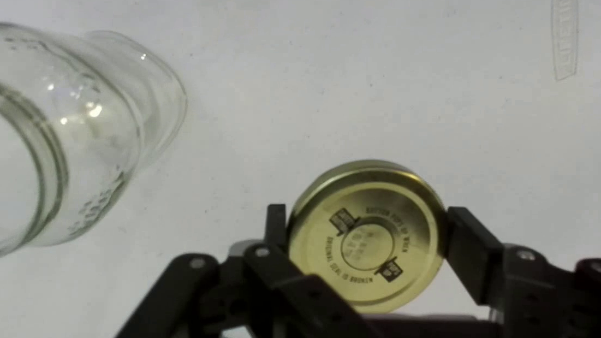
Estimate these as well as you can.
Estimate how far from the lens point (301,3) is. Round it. approximately 0.28 m
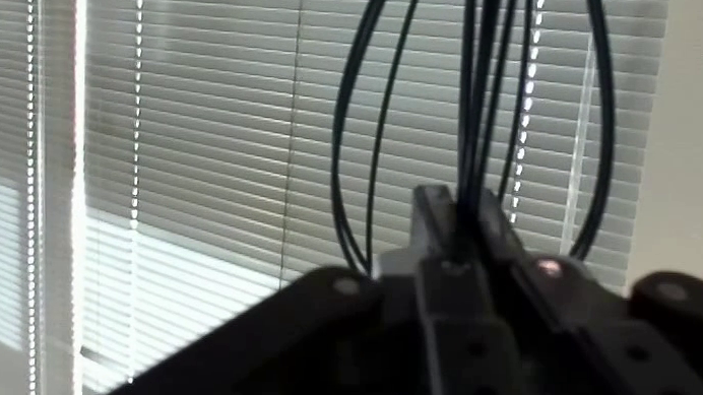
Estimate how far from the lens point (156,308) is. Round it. approximately 1.39 m
